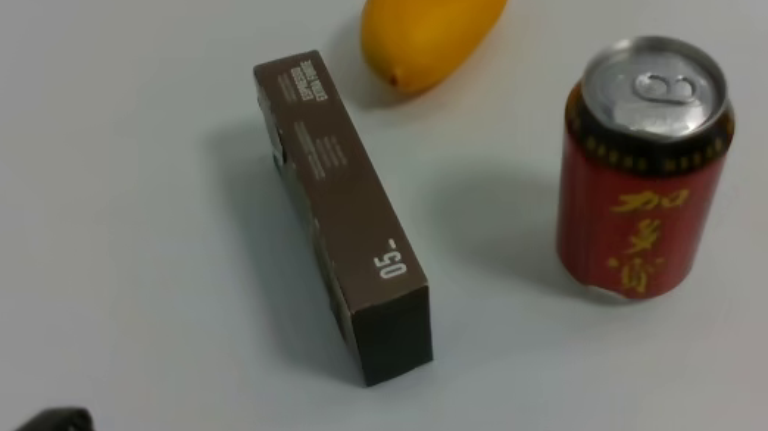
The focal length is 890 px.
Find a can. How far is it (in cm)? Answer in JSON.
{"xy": [645, 171], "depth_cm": 33.9}
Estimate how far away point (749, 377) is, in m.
0.391
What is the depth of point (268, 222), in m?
0.460
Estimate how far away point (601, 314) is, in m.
0.416
